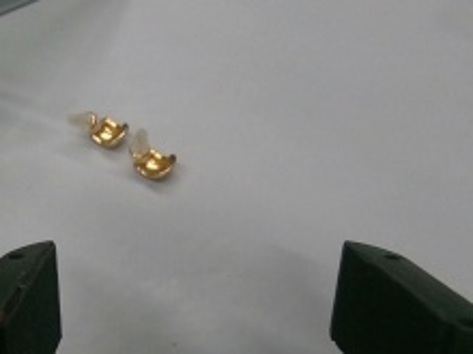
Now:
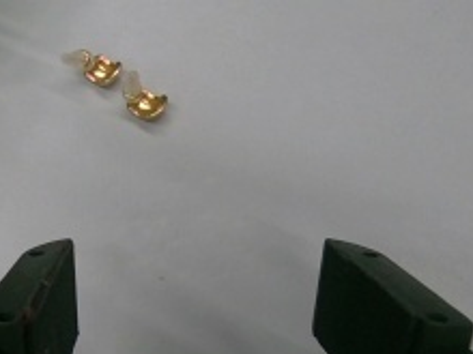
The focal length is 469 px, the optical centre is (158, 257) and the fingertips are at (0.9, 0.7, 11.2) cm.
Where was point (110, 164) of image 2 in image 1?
[116, 223]
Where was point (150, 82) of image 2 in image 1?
[157, 143]
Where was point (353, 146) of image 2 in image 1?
[369, 203]
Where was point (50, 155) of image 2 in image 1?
[53, 215]
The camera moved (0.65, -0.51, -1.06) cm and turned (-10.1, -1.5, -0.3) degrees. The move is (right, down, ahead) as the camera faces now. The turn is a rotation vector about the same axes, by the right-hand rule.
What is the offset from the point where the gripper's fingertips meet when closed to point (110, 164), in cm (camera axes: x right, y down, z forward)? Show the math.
Same point in image 1: (116, 223)
Lens distortion: small
Corrected for the turn = (116, 223) rotated by (10.1, 1.5, 0.3) degrees = (128, 138)
Parallax in y = 138 - 164 = -26 px
Pixels from centre = 138 - 257 = -119 px
Depth = (focal length * move down - pixels from centre * move ahead) / parallax = (469 * (-0.51) - (-119) * (-1.06)) / (-26) = (-239.19 - 126.14) / (-26) = -365.33 / (-26) = 14.1 cm
Right of the camera = (x - centre x) * depth / focal length = (110 - 158) * 14.1 / 469 = -1.4 cm
Down from the camera = (y - centre y) * depth / focal length = (164 - 257) * 14.1 / 469 = -2.8 cm
From the fingertips = (right, down, depth) - fingertips = (-1.4, -2.8, 14.1) - (0.9, 0.7, 11.2) = (-2.3, -3.5, 2.9) cm
Between the fingers? no
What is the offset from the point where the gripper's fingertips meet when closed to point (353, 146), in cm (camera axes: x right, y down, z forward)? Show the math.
Same point in image 1: (369, 203)
Lens distortion: small
Corrected for the turn = (369, 203) rotated by (10.1, 1.5, 0.3) degrees = (393, 117)
Parallax in x = 393 - 353 = 40 px
Pixels from centre = 393 - 158 = 235 px
Depth = (focal length * move right - pixels from centre * move ahead) / parallax = (469 * 0.65 - 235 * (-1.06)) / 40 = (304.85 - (-249.1)) / 40 = 553.95 / 40 = 13.8 cm
Right of the camera = (x - centre x) * depth / focal length = (353 - 158) * 13.8 / 469 = 5.7 cm
Down from the camera = (y - centre y) * depth / focal length = (146 - 257) * 13.8 / 469 = -3.3 cm
From the fingertips = (right, down, depth) - fingertips = (5.7, -3.3, 13.8) - (0.9, 0.7, 11.2) = (4.8, -4.0, 2.6) cm
Between the fingers? no
